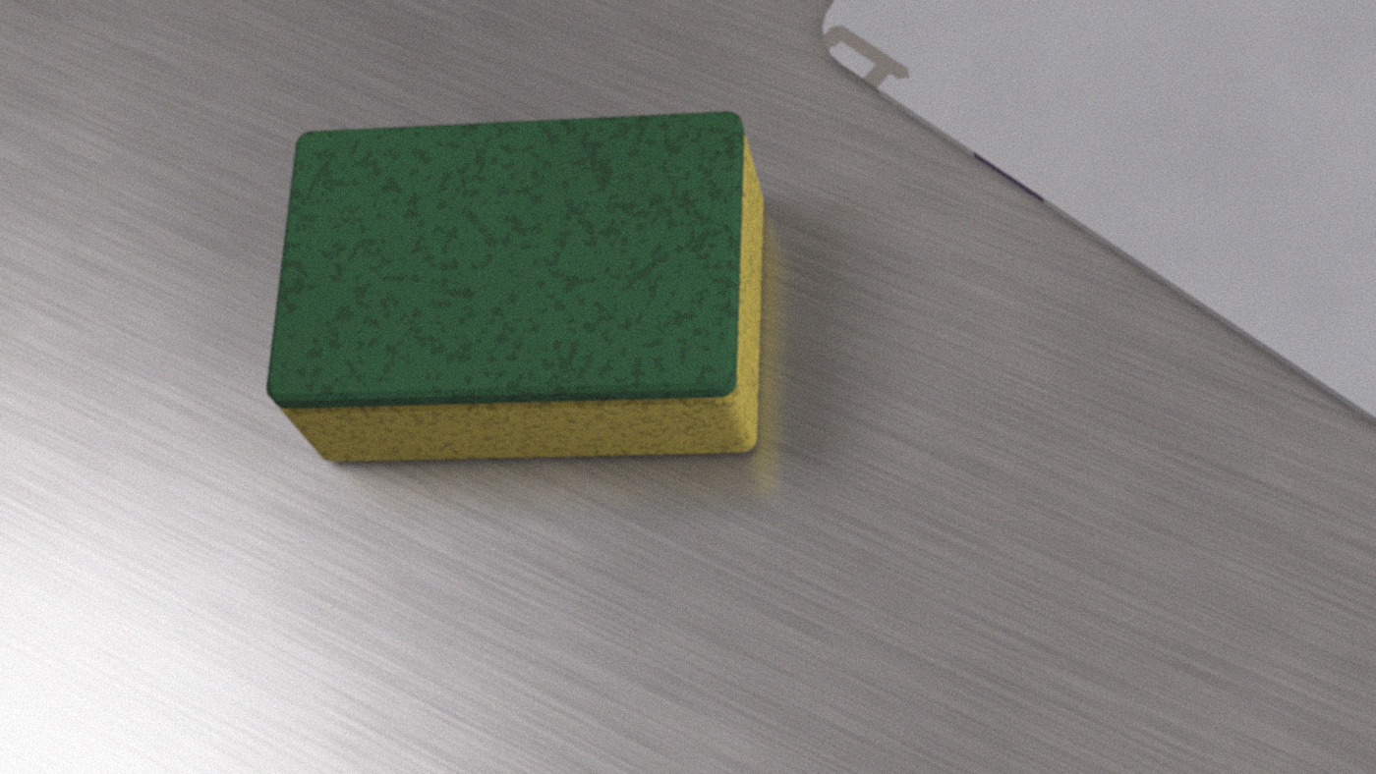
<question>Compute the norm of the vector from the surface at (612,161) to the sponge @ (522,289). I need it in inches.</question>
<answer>1.2</answer>
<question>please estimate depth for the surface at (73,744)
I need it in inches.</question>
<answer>17.0</answer>
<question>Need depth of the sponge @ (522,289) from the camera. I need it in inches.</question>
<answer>16.3</answer>
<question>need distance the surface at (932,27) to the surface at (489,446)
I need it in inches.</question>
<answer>5.1</answer>
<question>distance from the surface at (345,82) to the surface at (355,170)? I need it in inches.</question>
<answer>2.3</answer>
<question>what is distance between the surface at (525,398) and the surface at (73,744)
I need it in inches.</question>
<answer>4.5</answer>
